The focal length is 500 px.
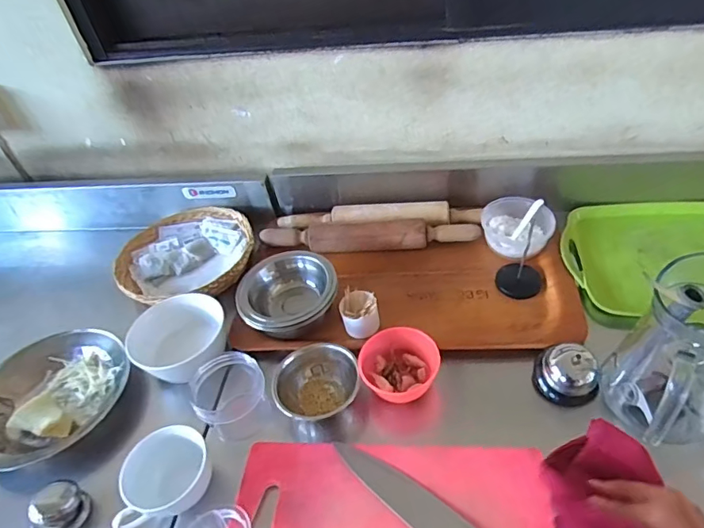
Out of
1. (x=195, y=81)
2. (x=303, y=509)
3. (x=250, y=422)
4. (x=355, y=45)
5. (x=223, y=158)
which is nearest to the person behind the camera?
(x=303, y=509)

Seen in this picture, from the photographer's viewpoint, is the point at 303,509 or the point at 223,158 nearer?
the point at 303,509

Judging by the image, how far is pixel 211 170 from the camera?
3.220ft

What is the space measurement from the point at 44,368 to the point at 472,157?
76.6 cm

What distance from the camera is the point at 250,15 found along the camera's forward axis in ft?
2.737

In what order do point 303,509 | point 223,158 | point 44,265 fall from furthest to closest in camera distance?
1. point 44,265
2. point 223,158
3. point 303,509

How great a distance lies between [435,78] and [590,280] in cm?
40.0

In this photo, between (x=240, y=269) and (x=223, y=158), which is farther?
(x=223, y=158)

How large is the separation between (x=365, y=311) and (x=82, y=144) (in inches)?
27.34

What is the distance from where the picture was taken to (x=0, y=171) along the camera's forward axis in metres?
1.085

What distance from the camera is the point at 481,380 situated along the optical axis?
133.0 centimetres

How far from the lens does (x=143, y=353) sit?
754 millimetres

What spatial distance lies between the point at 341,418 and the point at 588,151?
23.82 inches

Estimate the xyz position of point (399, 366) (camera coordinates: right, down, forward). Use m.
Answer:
(0.068, 0.143, 0.687)

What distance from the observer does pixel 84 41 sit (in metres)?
0.868

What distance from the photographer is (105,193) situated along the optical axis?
0.993 meters

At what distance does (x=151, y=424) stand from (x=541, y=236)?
66.4 cm

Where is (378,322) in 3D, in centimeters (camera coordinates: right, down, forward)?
(3.9, 8.4, 71.7)

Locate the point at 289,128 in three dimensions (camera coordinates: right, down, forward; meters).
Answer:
(-0.109, -0.240, 0.893)

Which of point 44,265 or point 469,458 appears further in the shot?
point 44,265

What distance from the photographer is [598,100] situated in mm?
766

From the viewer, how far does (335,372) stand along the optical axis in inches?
26.68

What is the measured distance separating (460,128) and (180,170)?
21.48 inches
